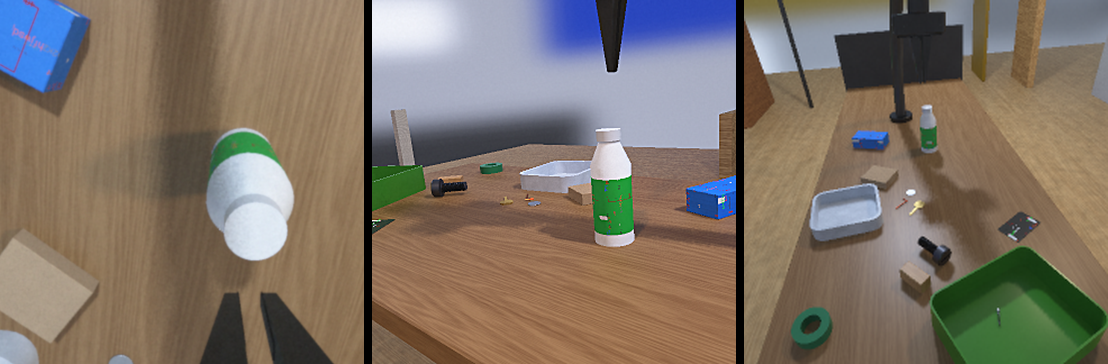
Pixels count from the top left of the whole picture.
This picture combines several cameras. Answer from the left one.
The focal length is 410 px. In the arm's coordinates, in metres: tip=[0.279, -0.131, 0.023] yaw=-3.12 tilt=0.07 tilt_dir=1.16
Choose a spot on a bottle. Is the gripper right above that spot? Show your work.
Bottle: pixel (248, 194)
Spot straight below the gripper: (241, 219)
Gap right in the picture ≈ 0.004 m
Gap up in the picture ≈ 0.009 m
Picture right, in the arm's axes = (cos(yaw), sin(yaw)) = (cos(-3.12), sin(-3.12)) = (-1.000, -0.022)
Picture up, in the arm's axes = (-sin(yaw), cos(yaw)) = (0.022, -1.000)
Move = gap right × picture right + gap up × picture up = 0.004 × (-1.000, -0.022) + 0.009 × (0.022, -1.000) = (-0.004, -0.009) m
New position = tip + move = (0.279, -0.131) + (-0.004, -0.009) = (0.275, -0.140) m
Distance to move = √((-0.004)² + (-0.009)²) = 0.010 m
Lined up (within 0.02 m)? 0.010 < 0.02, so yes
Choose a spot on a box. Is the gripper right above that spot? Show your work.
Box: pixel (2, 17)
Spot straight below the gripper: (241, 219)
Gap right in the picture ≈ -0.154 m
Gap up in the picture ≈ 0.100 m
Picture right, in the arm's axes = (cos(yaw), sin(yaw)) = (cos(-3.12), sin(-3.12)) = (-1.000, -0.022)
Picture up, in the arm's axes = (-sin(yaw), cos(yaw)) = (0.022, -1.000)
Move = gap right × picture right + gap up × picture up = -0.154 × (-1.000, -0.022) + 0.100 × (0.022, -1.000) = (0.156, -0.097) m
New position = tip + move = (0.279, -0.131) + (0.156, -0.097) = (0.435, -0.228) m
Distance to move = √(0.156² + (-0.097)²) = 0.184 m
Lined up (within 0.02 m)? 0.184 ≥ 0.02, so no
